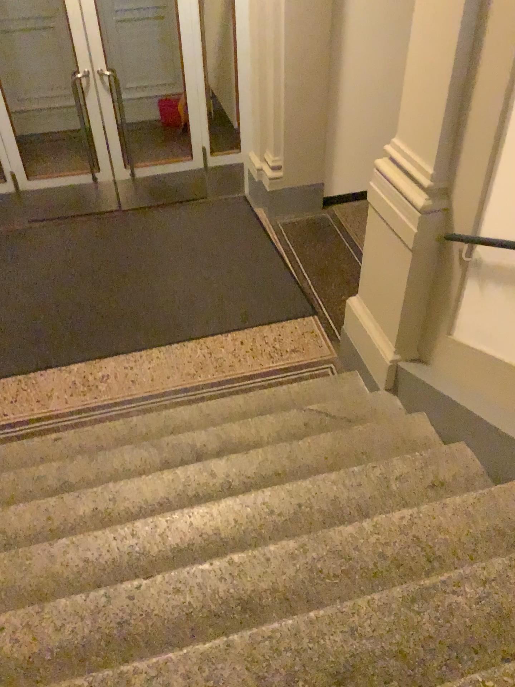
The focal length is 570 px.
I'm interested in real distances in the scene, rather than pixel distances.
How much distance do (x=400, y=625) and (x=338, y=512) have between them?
0.62 m

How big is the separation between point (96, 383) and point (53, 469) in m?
0.91

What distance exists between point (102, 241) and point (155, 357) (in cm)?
160

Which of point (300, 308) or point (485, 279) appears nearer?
point (485, 279)

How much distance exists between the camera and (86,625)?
6.08 ft

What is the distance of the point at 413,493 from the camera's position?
2.31 metres

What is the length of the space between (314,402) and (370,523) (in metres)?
1.18

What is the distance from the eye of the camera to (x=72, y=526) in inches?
94.5

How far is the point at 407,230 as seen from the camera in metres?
2.73

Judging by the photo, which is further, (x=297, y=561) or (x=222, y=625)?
(x=297, y=561)

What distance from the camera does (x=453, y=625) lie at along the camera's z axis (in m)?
1.66

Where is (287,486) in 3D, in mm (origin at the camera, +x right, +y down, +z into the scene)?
(132, 645, 2459)

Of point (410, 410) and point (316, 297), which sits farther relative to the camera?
point (316, 297)

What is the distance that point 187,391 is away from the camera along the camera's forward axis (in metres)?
3.61

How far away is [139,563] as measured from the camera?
2121 millimetres

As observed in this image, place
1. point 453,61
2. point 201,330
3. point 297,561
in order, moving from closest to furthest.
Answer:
point 297,561 → point 453,61 → point 201,330

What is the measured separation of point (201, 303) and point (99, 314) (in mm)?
763

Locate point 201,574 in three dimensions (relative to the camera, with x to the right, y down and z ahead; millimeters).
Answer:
(-187, 808, 1934)

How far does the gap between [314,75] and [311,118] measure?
1.14ft

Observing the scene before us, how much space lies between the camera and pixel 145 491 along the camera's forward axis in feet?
8.49

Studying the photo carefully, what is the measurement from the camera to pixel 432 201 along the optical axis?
2.56 meters

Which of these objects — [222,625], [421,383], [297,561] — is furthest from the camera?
[421,383]

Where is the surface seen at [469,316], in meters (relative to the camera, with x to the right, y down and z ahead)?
(0.97, -0.09, 2.60)
